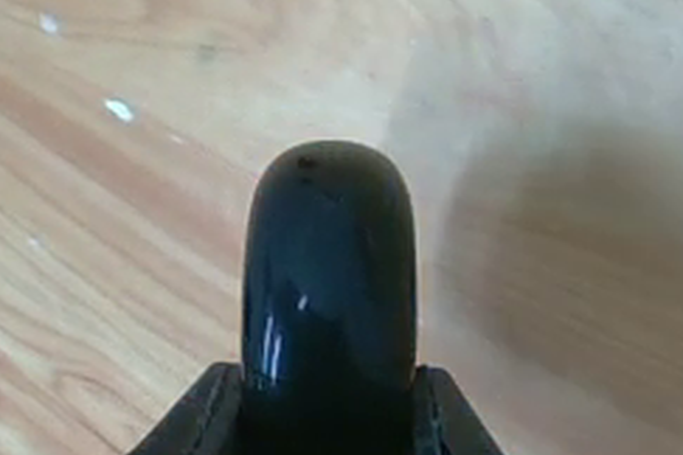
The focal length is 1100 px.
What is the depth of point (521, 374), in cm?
17.4
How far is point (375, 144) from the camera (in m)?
0.18
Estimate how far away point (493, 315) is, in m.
0.17
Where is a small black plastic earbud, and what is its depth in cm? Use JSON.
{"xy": [327, 248], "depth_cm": 12.4}
